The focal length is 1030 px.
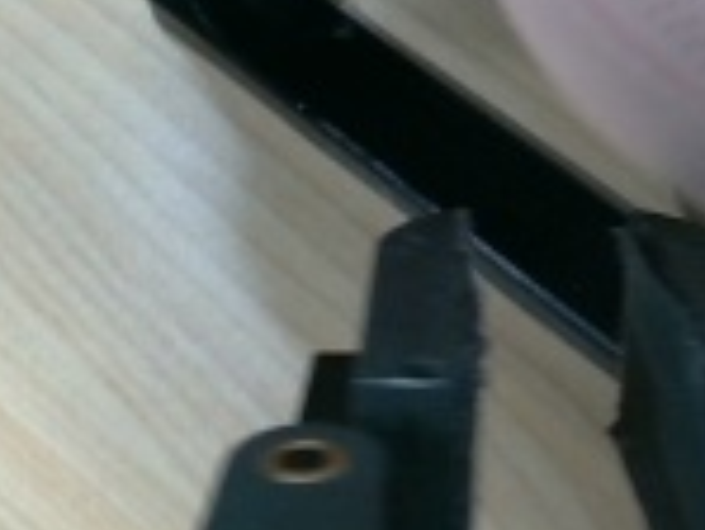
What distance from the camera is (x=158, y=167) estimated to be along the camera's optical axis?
0.856ft

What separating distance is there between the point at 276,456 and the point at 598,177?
0.174m

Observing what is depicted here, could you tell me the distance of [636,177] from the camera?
0.766 feet

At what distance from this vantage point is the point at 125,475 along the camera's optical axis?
229 mm

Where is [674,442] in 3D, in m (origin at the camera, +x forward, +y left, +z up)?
(0.085, -0.027, -0.015)

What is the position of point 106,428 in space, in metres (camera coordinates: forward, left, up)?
(0.234, 0.053, -0.036)

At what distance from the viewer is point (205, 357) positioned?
0.777 feet

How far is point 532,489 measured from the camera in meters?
0.210

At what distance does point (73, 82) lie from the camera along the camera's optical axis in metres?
0.278

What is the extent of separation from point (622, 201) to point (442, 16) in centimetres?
7.4

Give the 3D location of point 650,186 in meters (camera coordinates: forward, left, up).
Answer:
(0.232, -0.069, 0.018)

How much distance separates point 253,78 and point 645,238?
0.169m

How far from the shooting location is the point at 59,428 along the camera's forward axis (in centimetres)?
23.6

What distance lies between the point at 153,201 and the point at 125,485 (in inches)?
2.73

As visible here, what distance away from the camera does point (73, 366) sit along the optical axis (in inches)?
9.54

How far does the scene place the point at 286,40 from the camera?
256 millimetres

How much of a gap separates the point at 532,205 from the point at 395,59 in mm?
51

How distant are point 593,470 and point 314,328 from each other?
0.069 m
